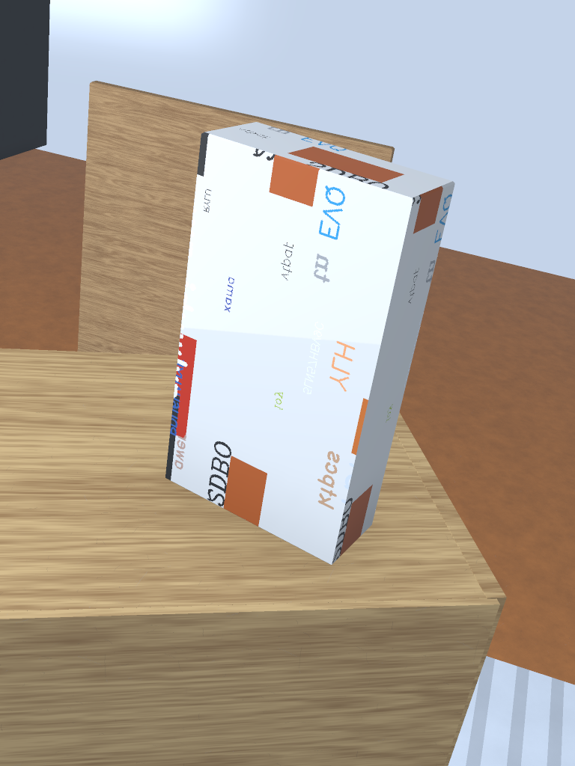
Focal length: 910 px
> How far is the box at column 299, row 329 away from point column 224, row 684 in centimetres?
14.8
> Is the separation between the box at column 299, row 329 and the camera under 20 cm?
no
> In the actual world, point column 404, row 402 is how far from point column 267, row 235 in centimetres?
300.2
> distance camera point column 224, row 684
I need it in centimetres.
36.9
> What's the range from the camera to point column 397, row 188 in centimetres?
31.5
